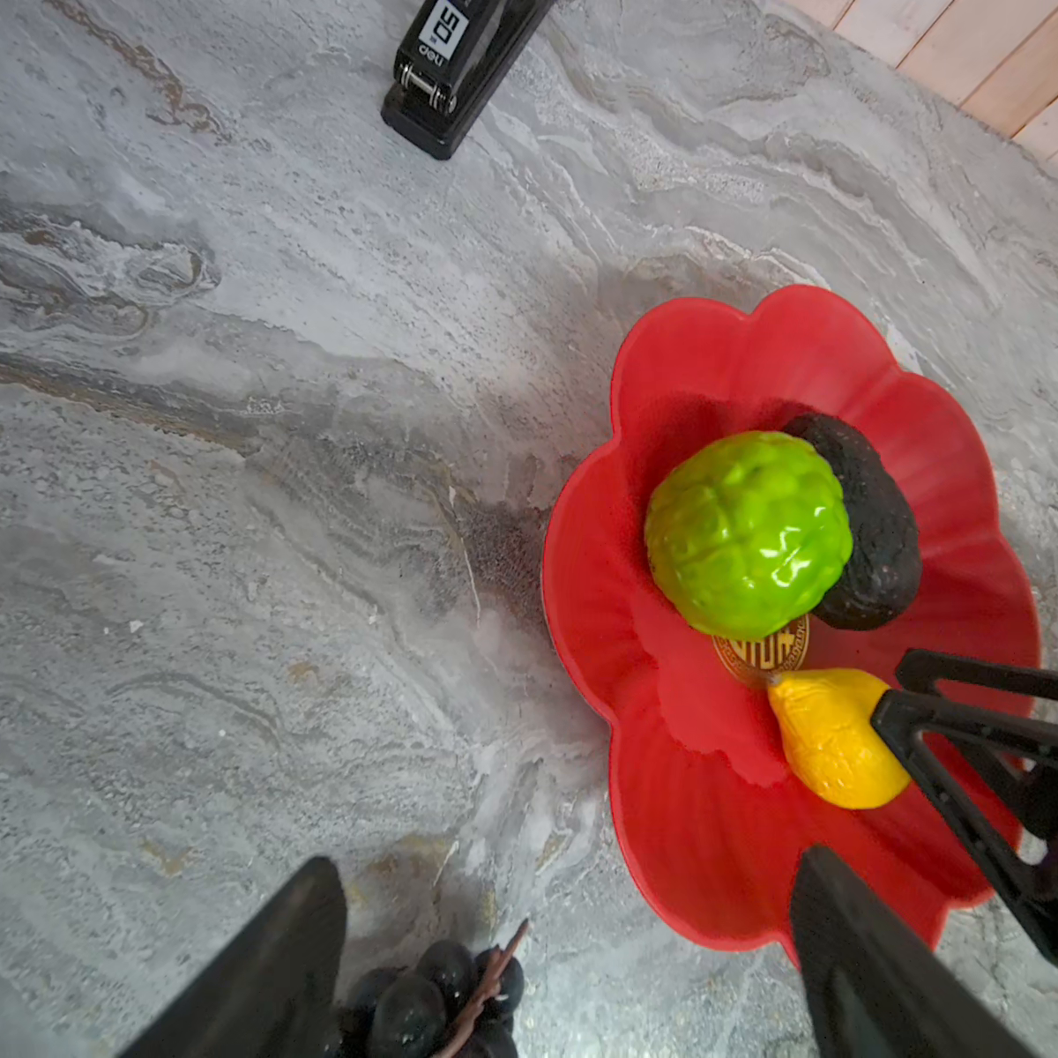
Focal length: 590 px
Is the dark avocado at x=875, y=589 farther from the left or right edge of the photo? Left.
Where should a text box go to avoid covering the green fruit at x=746, y=523, right or left? Left.
Is the dark avocado lost if only the right half of the frame is kept? No.
